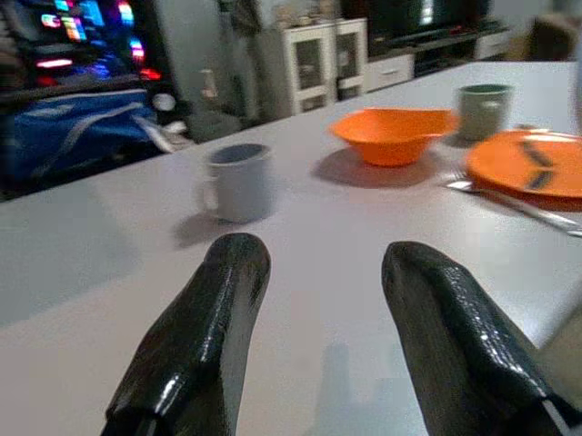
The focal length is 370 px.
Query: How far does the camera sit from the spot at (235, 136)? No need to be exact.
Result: 85 cm
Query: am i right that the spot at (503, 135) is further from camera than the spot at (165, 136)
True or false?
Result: false
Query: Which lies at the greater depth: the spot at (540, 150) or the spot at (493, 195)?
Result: the spot at (540, 150)
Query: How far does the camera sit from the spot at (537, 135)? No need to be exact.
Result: 54 cm
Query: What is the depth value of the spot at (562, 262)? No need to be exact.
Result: 32 cm
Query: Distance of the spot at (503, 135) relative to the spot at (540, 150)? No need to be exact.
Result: 6 cm
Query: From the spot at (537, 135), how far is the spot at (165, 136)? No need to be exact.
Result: 74 cm
